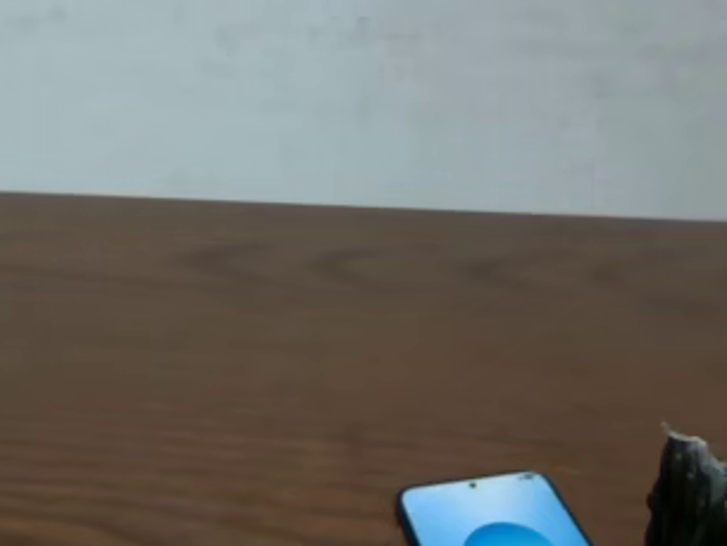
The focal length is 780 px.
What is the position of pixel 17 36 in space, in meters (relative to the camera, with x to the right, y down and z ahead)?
(-0.262, -0.179, 0.558)

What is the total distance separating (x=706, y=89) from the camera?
63.9 centimetres

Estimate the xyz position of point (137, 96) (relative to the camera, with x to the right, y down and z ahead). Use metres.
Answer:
(-0.178, -0.138, 0.589)

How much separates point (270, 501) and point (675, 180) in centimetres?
47.8

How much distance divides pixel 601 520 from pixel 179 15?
0.437 meters

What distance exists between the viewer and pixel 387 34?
1.925 feet

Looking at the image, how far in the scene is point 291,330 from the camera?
0.484 metres

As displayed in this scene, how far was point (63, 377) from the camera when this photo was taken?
42.1 centimetres

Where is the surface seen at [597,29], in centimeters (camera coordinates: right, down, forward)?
(18.1, -19.0, 60.4)

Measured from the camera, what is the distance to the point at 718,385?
48.1cm

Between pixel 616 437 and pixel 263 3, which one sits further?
pixel 263 3

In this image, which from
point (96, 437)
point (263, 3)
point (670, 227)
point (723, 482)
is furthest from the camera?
point (670, 227)

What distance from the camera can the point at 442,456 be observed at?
400mm

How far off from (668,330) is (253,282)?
0.278m

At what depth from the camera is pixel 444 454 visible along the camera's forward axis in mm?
402

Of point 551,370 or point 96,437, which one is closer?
point 96,437

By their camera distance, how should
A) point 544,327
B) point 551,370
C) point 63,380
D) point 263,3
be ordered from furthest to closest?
1. point 263,3
2. point 544,327
3. point 551,370
4. point 63,380

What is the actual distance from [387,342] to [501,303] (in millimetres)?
97

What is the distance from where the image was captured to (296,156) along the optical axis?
2.056 feet

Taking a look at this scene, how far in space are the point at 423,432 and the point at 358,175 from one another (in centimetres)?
28.2

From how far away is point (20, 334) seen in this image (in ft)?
1.475

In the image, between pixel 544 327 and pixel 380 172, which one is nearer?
pixel 544 327

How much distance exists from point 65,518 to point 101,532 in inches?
0.73
